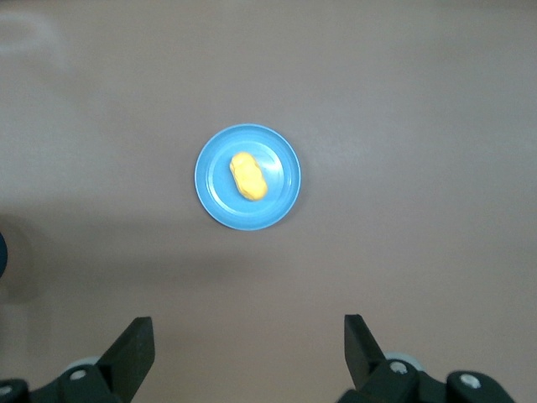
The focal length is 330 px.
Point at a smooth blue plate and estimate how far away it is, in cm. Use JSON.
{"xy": [239, 213], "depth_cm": 62.1}
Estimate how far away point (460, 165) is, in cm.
63.2
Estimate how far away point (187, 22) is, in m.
0.605
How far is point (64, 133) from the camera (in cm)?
61.6
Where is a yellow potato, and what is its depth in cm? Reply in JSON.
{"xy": [250, 182], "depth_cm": 57.3}
